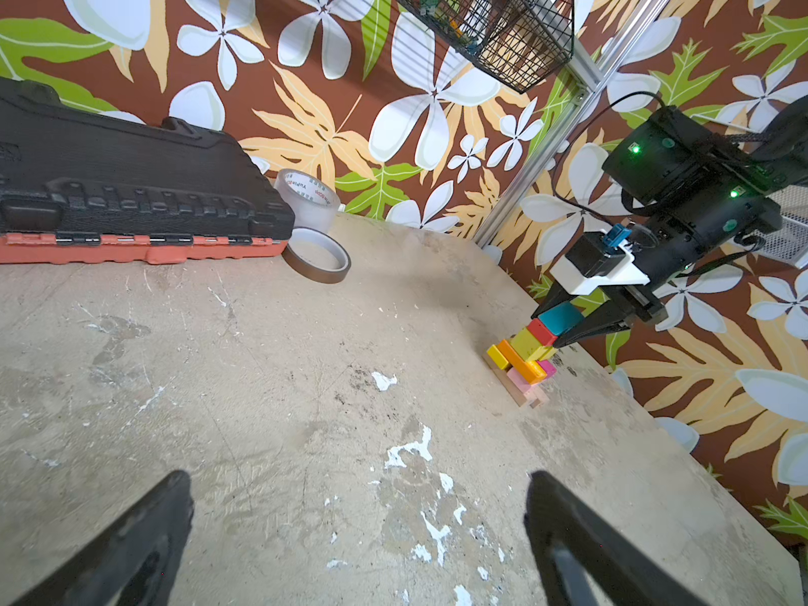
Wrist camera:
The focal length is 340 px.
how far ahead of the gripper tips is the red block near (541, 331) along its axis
Ignoring sideways offset, the red block near (541, 331) is ahead of the fingertips along the gripper's pointing direction by 0.276 metres.

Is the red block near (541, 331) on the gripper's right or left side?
The red block near (541, 331) lies to the gripper's right.

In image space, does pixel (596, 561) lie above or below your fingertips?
In the photo, pixel (596, 561) is below the fingertips.

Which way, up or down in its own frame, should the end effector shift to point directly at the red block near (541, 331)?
In the tool frame, the vertical direction toward the red block near (541, 331) is down.

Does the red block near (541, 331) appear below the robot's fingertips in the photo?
No.

